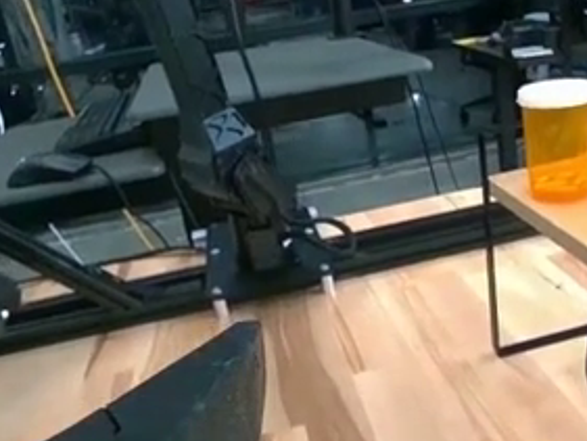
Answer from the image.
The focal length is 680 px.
**How far does the spot at (278, 421) lie from the point of view of this shot?**
around 48.8 cm

**Give the depth of the spot at (118, 270) relative to the camera.**
around 80.1 cm

**Assess if the spot at (347, 51) is at a larger distance from the camera than the spot at (408, 439). (Y/N)**
Y

**610 cm: is the spot at (130, 49) farther than that from the camera? (Y/N)**
N

**Guess how far the spot at (450, 241) is from the lens.**
around 69.5 cm

**What's the depth to the spot at (136, 161)?**
around 107.0 cm

